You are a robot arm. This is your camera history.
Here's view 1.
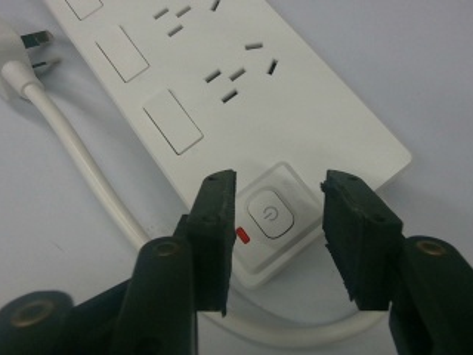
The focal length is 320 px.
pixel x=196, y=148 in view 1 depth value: 5.4 in
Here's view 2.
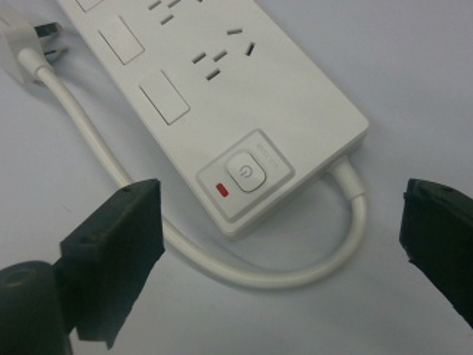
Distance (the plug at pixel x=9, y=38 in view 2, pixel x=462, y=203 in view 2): 8.5 in
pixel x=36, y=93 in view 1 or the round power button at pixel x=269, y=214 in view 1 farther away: pixel x=36, y=93 in view 1
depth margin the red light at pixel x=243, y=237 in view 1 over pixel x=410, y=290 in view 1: 2.5 in
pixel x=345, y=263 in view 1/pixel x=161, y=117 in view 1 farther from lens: pixel x=161, y=117 in view 1
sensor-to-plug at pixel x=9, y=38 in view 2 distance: 6.9 in
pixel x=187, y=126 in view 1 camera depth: 5.5 in
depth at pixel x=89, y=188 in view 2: 7.3 in
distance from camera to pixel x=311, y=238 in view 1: 4.8 in
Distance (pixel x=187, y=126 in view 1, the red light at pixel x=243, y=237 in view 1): 2.1 in
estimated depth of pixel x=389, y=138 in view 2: 6.5 in
